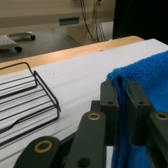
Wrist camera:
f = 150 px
Work out how far the spot at pixel (134,115) is from the rack @ (0,105). (Unit: mm) Just the number. -> 302
Camera-to-spot at pixel (42,121) range in mm? Just the number. -> 282
Which is closer to where the photo was taken from, the spot at pixel (134,115) or the spot at pixel (18,121)? -> spot at pixel (134,115)
does the spot at pixel (122,46) sit further than 300 millimetres away from the lens
Yes or no? -> Yes.
From this vantage point, how far off is the rack @ (0,105) in mm? Just the number. -> 311
